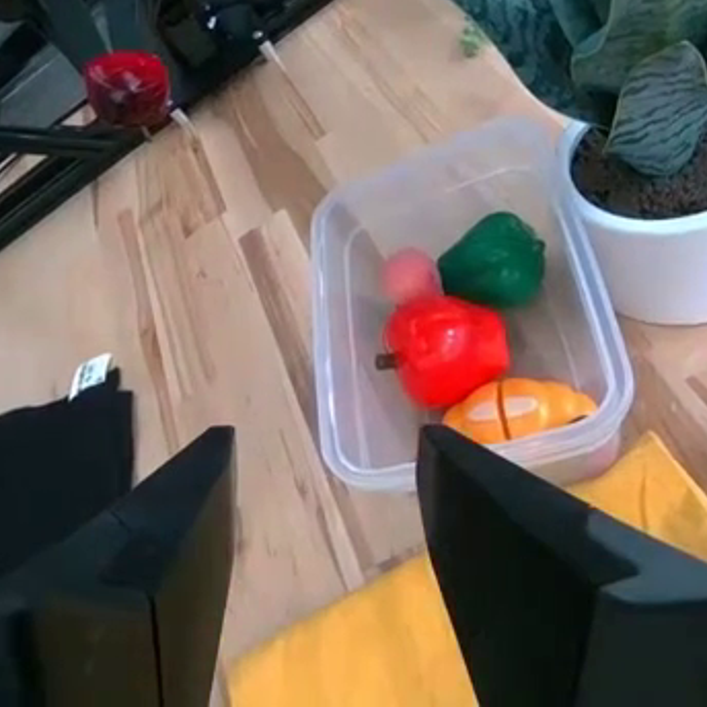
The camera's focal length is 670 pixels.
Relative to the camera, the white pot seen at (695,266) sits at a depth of 27.6 centimeters.
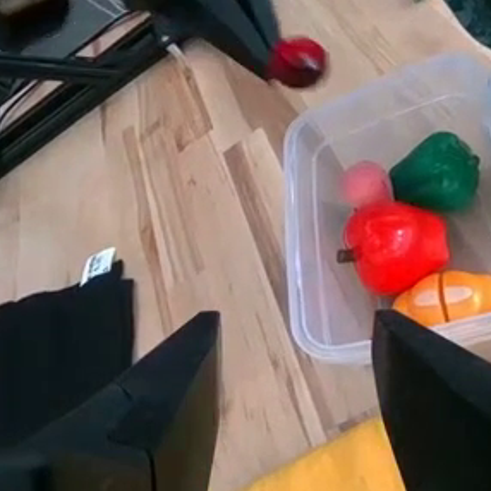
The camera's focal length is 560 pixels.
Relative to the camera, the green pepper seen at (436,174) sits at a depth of 33.8 centimeters.
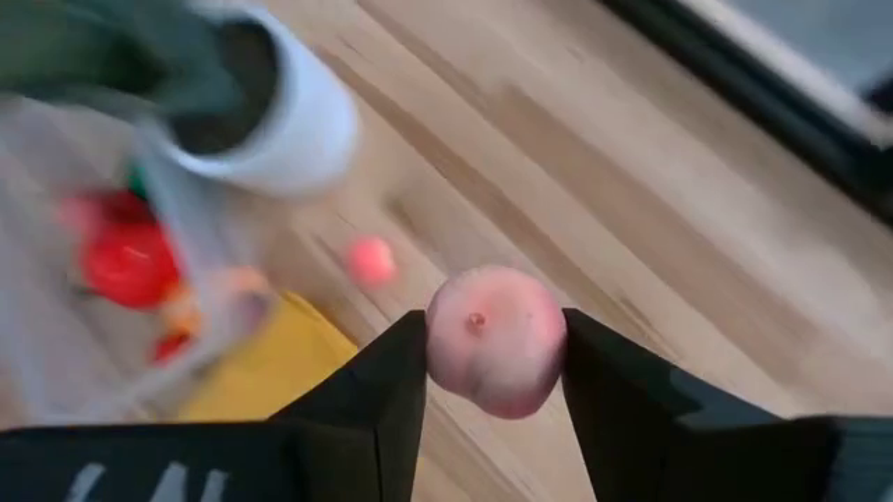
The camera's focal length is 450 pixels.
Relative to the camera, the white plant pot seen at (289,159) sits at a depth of 25.4 centimeters.
